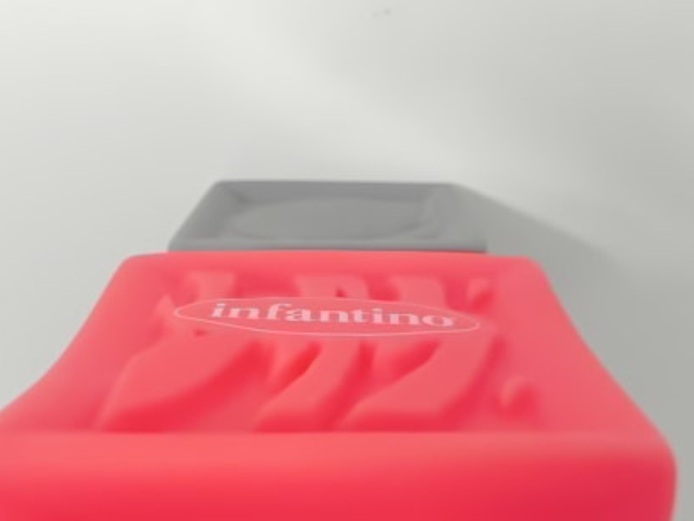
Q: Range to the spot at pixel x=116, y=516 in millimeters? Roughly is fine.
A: 68mm
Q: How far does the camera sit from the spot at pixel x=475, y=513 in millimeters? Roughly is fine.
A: 69mm
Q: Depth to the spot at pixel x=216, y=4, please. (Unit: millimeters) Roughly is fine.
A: 180mm
